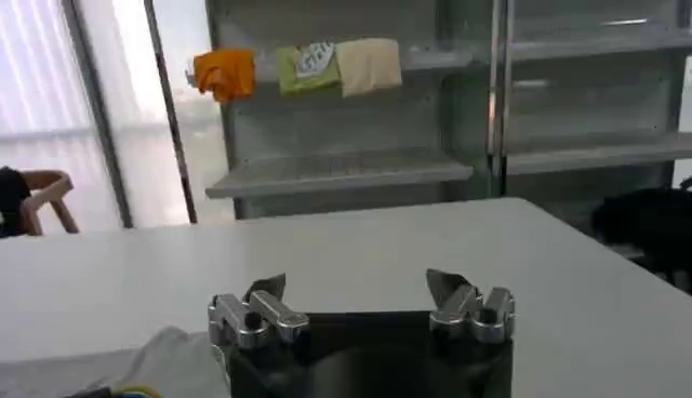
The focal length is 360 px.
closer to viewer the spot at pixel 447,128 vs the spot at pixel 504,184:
the spot at pixel 504,184
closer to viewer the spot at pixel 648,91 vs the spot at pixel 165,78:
the spot at pixel 165,78
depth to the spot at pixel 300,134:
1.54 m
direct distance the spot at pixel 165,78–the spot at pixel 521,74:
1.31 m
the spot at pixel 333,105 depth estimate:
1.50 m
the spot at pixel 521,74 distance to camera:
1.45 m
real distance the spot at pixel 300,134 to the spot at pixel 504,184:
0.85 m
